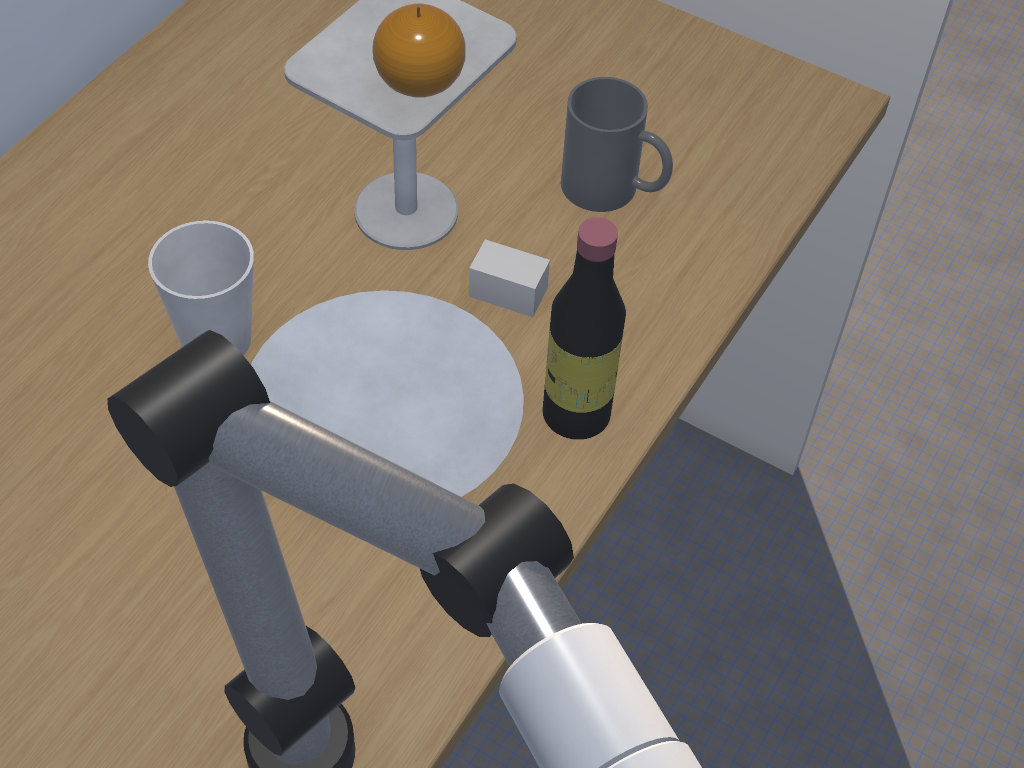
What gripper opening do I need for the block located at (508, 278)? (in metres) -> The true width of the block located at (508, 278) is 0.07 m.
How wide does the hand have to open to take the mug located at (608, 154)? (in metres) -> Measured across, the mug located at (608, 154) comes to 0.10 m.
